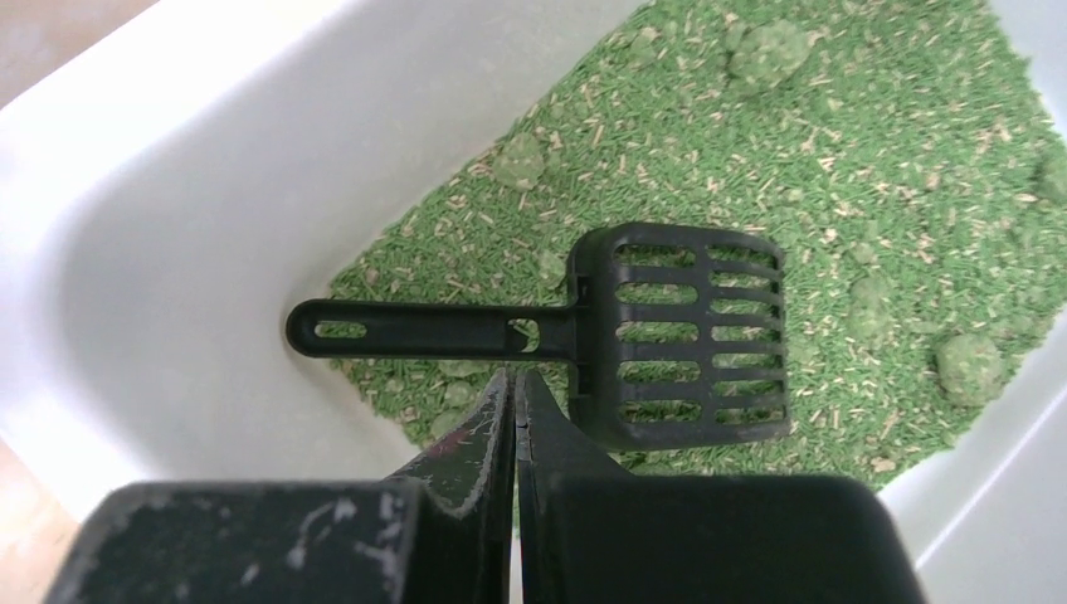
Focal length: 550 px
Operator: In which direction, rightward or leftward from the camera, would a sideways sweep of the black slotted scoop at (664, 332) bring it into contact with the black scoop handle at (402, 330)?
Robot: leftward
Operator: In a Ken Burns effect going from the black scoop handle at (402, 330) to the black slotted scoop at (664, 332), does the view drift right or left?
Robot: right
